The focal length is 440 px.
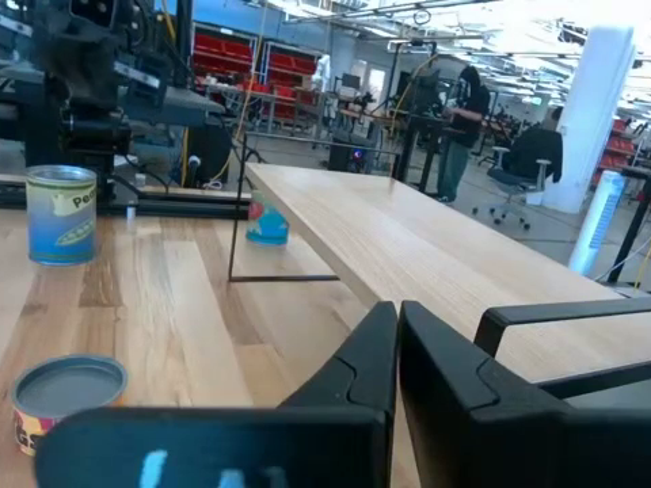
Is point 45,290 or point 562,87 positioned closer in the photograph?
point 45,290

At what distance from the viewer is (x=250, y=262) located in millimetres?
621

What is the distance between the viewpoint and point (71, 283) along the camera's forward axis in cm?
48.8

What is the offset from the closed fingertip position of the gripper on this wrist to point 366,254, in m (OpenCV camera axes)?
(0.010, -0.012, 0.184)

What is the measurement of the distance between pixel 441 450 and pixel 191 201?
0.779m

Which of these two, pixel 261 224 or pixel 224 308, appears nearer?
pixel 224 308

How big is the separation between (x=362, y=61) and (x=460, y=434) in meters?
4.790

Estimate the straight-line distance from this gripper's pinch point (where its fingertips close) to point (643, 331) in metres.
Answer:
0.222

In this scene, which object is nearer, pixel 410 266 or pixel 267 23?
pixel 410 266

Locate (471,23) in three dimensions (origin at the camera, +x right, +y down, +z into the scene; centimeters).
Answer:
(151.9, -229.4, 448.5)

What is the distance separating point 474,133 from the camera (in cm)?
358.2

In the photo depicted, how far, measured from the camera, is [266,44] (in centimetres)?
425.7

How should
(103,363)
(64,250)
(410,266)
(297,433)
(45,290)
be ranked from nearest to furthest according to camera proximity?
(297,433), (410,266), (103,363), (45,290), (64,250)

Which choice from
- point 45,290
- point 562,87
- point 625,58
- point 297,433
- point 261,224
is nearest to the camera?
point 297,433

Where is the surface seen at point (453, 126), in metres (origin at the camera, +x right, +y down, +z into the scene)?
(1.075, -0.981, 3.627)

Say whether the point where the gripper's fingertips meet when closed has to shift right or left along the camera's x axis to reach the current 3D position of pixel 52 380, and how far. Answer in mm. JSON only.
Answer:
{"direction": "left", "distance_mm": 202}

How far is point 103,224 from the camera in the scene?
2.166ft

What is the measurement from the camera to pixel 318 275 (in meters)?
0.610

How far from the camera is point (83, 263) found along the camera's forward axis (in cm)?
53.6

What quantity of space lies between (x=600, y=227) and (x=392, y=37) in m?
2.743

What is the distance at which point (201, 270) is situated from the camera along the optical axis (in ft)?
1.880

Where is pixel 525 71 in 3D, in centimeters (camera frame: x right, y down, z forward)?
(210.0, -181.6, 448.4)

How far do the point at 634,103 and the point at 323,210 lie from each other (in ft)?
16.551

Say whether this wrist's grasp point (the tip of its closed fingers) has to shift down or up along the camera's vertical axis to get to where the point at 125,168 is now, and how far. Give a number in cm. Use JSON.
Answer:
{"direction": "up", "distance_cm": 14.9}

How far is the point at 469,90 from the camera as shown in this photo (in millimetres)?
3570

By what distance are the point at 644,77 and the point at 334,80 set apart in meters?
3.030

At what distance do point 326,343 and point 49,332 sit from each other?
0.824ft
